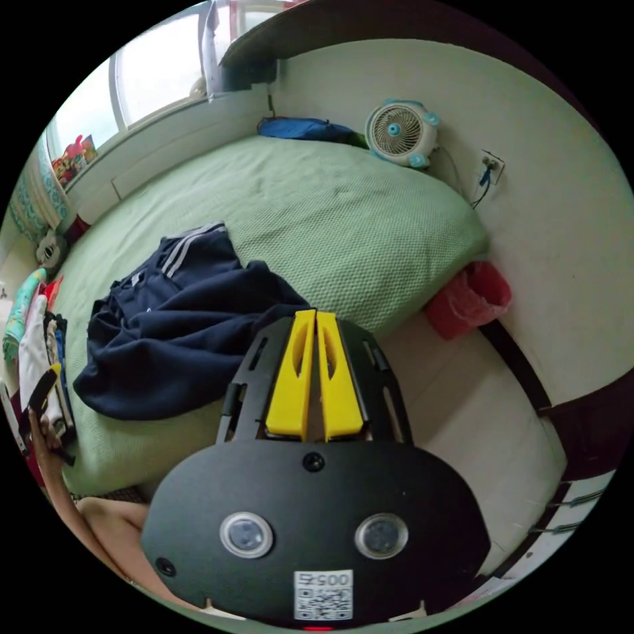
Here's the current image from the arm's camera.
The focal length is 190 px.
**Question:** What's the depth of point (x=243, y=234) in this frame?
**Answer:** Around 12.2in.

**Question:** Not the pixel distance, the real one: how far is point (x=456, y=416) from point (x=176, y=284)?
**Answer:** Approximately 36.9in.

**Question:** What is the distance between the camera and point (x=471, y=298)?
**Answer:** About 18.0in from the camera.

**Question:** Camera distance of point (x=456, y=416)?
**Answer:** Roughly 21.8in.

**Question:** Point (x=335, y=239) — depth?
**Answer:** Point (x=335, y=239) sits about 12.0in away.

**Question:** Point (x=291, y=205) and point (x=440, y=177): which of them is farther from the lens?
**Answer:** Farther: point (x=440, y=177)

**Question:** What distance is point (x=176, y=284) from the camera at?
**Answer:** Looks like 9.8in.

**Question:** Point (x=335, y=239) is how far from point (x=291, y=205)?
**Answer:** ~5.5in

